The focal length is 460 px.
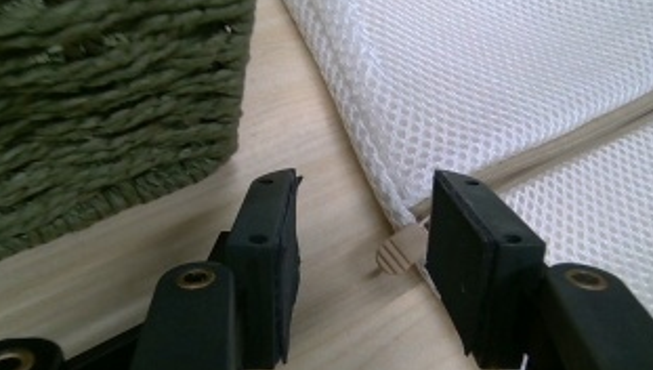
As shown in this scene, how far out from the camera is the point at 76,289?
0.119 metres

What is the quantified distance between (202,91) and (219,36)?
1.6 centimetres

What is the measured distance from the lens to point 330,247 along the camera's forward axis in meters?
0.139

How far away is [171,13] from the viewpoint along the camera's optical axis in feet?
0.265

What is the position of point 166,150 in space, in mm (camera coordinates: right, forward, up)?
(-42, 122, 9)

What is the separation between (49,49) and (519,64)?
6.19 inches

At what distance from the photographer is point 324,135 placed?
156 millimetres

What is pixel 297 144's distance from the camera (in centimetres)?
15.2

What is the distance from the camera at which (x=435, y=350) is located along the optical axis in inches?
5.22

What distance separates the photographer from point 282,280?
0.268 feet

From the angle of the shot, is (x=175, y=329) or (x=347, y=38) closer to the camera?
(x=175, y=329)

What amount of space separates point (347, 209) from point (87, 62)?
88 mm

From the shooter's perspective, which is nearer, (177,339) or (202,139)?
(177,339)

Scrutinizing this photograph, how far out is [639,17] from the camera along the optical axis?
0.649 ft

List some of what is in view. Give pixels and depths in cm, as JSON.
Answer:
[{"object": "bag", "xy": [570, 51], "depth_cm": 18.4}]

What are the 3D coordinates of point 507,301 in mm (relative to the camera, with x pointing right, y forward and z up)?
(32, 78, -20)

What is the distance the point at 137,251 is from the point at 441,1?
0.144 m
